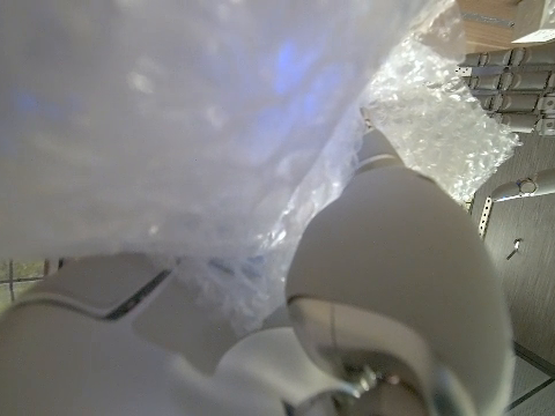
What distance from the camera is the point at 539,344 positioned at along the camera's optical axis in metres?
1.633

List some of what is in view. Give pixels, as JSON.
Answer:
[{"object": "sheet", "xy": [195, 127]}]

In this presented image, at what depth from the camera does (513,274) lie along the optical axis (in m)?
1.718

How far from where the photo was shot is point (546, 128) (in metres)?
0.273

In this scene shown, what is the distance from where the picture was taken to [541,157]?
1.529 m

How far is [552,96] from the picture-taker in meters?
0.273

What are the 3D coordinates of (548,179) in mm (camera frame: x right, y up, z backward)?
(267, 26, -250)

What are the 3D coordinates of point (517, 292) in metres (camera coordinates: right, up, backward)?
(1.634, -0.536, -1.709)

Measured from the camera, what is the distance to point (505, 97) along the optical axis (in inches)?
11.91

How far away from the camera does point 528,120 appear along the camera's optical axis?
0.283m

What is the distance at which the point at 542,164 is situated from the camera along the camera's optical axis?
1530mm
